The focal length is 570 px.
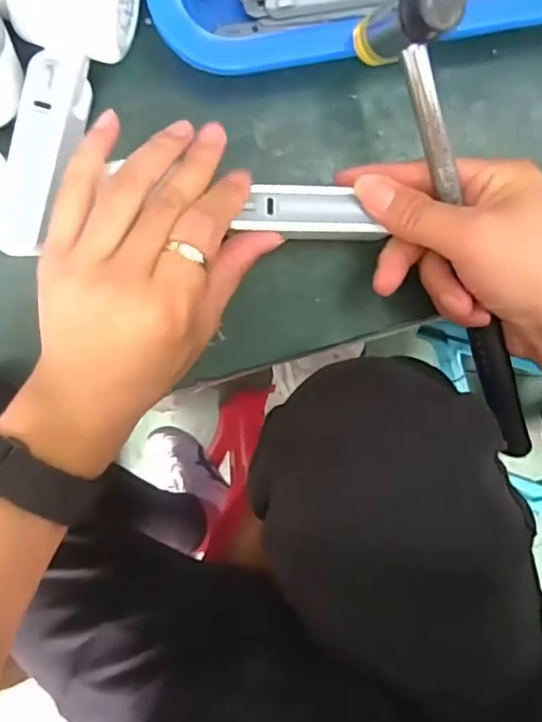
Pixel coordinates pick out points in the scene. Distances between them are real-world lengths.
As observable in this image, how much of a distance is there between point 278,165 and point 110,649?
432 mm

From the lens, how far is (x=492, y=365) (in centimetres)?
31.3

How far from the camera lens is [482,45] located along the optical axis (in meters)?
0.330

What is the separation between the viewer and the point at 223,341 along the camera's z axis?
34.0 cm

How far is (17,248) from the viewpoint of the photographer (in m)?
0.292

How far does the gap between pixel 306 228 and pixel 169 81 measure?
12.8 cm

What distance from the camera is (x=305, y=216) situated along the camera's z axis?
293 mm

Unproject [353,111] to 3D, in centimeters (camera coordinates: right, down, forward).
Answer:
(4.8, -14.8, 33.1)

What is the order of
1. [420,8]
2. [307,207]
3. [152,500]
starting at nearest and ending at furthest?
[420,8], [307,207], [152,500]

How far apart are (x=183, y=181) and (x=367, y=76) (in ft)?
0.466

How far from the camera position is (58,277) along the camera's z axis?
10.08 inches

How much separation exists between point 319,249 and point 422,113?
96 millimetres

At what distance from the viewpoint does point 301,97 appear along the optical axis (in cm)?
33.3

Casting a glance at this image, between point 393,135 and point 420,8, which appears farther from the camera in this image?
point 393,135

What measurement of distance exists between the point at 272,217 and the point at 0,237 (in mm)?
141

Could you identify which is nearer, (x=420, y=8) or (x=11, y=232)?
(x=420, y=8)

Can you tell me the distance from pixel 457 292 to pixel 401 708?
0.810ft

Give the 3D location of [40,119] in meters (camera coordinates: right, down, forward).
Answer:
(-0.116, -0.122, 0.278)

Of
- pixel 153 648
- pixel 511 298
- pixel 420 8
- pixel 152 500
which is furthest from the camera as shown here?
pixel 152 500

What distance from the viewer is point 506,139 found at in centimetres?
33.4

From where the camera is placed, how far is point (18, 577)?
27.7 cm

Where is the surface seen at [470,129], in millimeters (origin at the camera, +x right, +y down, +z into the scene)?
(118, -138, 334)

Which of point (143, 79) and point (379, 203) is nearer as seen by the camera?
point (379, 203)
